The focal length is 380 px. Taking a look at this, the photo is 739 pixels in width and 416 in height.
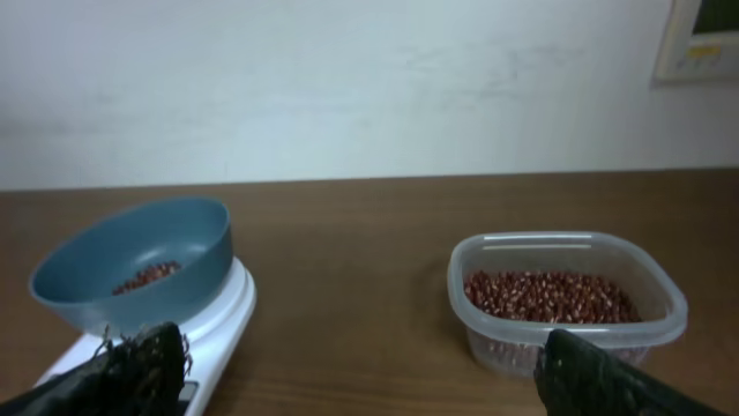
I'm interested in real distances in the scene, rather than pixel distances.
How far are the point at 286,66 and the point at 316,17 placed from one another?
86 millimetres

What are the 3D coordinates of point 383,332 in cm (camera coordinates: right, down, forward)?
(1.7, 11.9, 35.7)

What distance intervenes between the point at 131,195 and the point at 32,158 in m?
0.24

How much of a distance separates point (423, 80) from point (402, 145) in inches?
4.26

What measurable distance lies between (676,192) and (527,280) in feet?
1.15

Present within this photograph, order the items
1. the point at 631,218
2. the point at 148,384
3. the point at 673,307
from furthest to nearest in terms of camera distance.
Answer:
the point at 631,218 → the point at 673,307 → the point at 148,384

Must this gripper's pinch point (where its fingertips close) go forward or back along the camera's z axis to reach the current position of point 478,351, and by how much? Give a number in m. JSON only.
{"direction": "forward", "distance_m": 0.205}

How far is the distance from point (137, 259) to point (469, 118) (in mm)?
491

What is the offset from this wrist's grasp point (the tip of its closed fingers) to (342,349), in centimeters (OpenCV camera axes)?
(-2.2, 9.6, 25.0)

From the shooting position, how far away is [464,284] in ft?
1.08

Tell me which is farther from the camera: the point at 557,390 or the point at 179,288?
the point at 179,288

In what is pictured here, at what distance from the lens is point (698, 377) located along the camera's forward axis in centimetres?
28.7

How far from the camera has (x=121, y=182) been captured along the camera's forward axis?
73.8 cm

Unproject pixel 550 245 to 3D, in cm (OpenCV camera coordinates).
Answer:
(16.8, 3.5, 34.1)

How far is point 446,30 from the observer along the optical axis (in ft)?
1.74

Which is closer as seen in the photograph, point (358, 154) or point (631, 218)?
point (631, 218)

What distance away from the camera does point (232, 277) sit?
387mm

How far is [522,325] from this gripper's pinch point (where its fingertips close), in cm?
19.7

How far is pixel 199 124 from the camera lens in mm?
654

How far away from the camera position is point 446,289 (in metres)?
0.40

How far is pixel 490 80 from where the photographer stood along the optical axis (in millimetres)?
556

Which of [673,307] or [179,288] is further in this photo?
[179,288]

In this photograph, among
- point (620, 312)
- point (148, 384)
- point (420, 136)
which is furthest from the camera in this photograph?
point (420, 136)

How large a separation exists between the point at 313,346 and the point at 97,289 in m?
0.23

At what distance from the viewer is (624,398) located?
0.217 feet

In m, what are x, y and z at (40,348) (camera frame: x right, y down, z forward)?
(-0.335, 0.145, 0.383)

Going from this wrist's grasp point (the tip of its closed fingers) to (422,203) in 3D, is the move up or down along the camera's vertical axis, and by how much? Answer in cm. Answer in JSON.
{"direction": "up", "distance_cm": 4.0}
